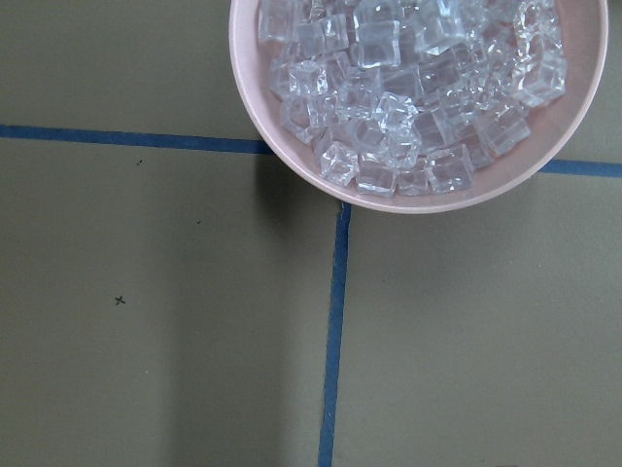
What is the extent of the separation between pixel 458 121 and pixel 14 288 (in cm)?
35.5

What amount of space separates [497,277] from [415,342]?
0.255ft

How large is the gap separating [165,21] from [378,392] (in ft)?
1.081

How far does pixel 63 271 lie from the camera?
0.354 m

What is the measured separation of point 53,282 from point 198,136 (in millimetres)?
162

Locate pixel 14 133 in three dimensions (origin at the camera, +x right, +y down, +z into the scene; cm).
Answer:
(-23.8, -7.8, 35.7)

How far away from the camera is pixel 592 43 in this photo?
0.823 ft

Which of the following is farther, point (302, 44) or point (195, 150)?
point (195, 150)

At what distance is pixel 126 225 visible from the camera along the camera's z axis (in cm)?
35.1

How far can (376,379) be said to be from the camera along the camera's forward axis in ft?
1.111

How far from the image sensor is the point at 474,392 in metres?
0.335

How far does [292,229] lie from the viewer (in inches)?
13.53

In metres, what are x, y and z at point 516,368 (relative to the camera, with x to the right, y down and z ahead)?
(0.152, 0.101, 0.333)

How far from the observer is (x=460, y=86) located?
0.276 meters

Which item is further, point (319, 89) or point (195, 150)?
point (195, 150)

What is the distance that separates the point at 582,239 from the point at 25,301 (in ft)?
1.411

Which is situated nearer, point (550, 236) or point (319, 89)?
point (319, 89)

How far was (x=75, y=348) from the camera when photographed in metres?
0.352

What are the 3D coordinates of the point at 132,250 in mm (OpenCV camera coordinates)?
(-140, 14, 351)

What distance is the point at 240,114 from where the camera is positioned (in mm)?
347

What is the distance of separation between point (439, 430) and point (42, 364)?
31.2cm
